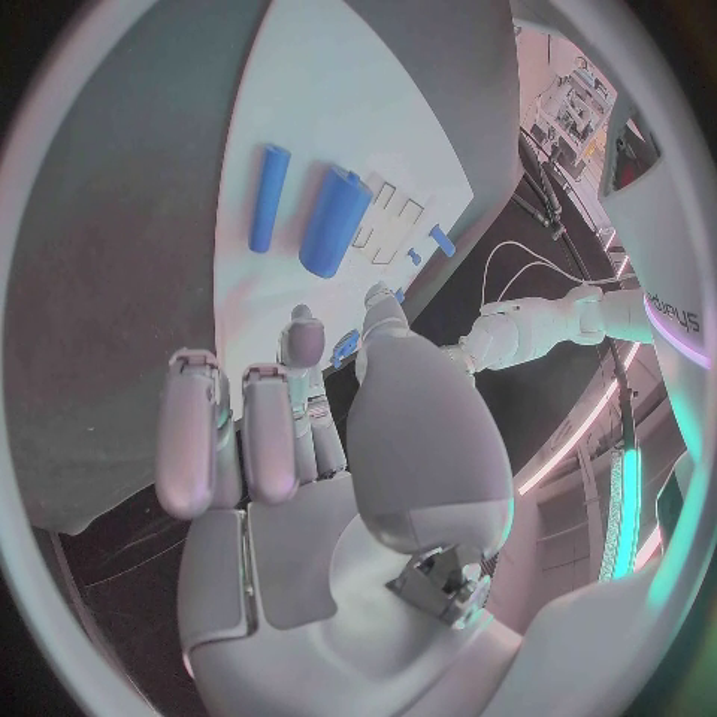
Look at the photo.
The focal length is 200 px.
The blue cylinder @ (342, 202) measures 0.029 m across.
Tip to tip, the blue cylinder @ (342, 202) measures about 0.062 m.
